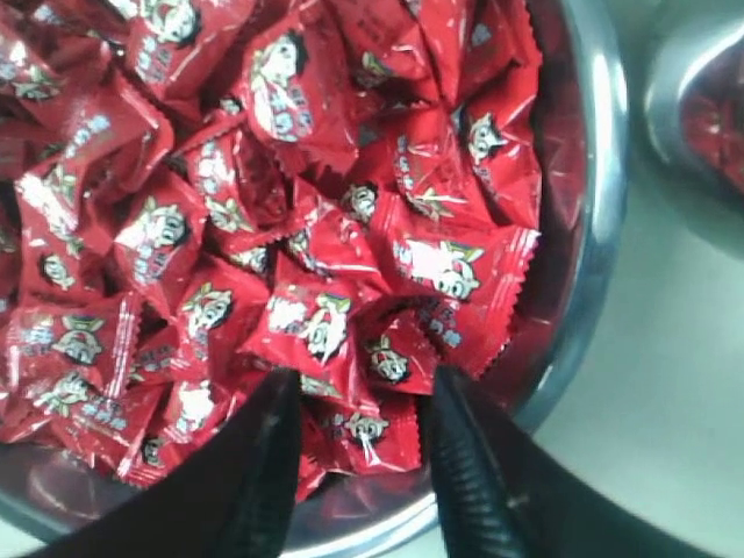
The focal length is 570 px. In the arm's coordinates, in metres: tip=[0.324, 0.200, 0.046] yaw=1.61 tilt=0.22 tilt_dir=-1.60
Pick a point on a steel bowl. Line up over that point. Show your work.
Steel bowl: pixel (357, 517)
Where the gripper would land: (399, 320)
Offset right in the picture ≈ -0.007 m
Offset up in the picture ≈ -0.058 m
Picture right, in the arm's axes = (cos(yaw), sin(yaw)) = (cos(1.61), sin(1.61)) = (-0.039, 0.999)
Picture up, in the arm's axes = (-sin(yaw), cos(yaw)) = (-0.999, -0.039)
Move = offset right × picture right + offset up × picture up = -0.007 × (-0.039, 0.999) + (-0.058) × (-0.999, -0.039) = (0.058, -0.005) m
Goal = tip + move = (0.324, 0.200) + (0.058, -0.005) = (0.382, 0.195) m
Length of the move = √(0.058² + (-0.005)²) = 0.058 m
Lined up already (within 0.02 m)? 0.058 ≥ 0.02, so no
